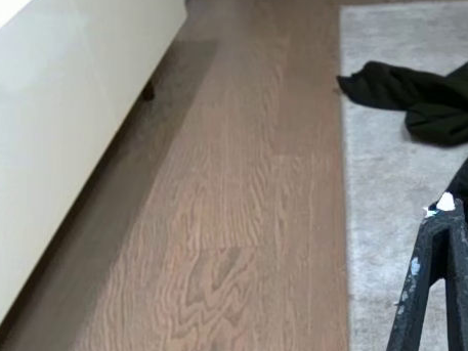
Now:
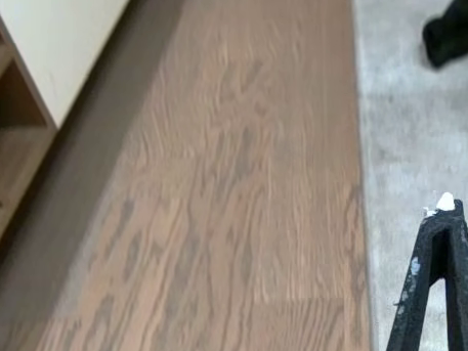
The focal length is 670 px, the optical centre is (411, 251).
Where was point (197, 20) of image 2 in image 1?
[169, 194]
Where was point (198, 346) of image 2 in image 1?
out of view
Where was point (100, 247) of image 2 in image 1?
out of view
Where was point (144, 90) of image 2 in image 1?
[99, 287]
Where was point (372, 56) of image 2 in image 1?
[366, 243]
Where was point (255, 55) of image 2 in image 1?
[232, 240]
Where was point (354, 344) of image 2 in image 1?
out of view
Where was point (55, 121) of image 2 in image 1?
out of view
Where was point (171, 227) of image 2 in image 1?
out of view
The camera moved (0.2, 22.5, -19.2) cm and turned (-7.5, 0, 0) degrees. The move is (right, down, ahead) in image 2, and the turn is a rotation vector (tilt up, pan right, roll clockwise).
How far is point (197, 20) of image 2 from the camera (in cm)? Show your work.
Same point in image 1: (169, 194)
Lens distortion: small
Without the rotation = (169, 194) rotated by (7.5, 0, 0) degrees = (164, 104)
Disparity in y = 104 - 20 = 84 px
Pixels from centre = 104 - 251 = -147 px
Depth = (focal length × move down - pixels from centre × move ahead) / disparity = (670 × 22.5 - (-147) × (-19.2)) / 84 = (15075 - 2822.4) / 84 = 12252.6 / 84 = 145.9 cm
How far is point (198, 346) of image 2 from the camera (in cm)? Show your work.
Same point in image 1: out of view, so can't triangulate
Estimated depth ≈ 88.5 cm
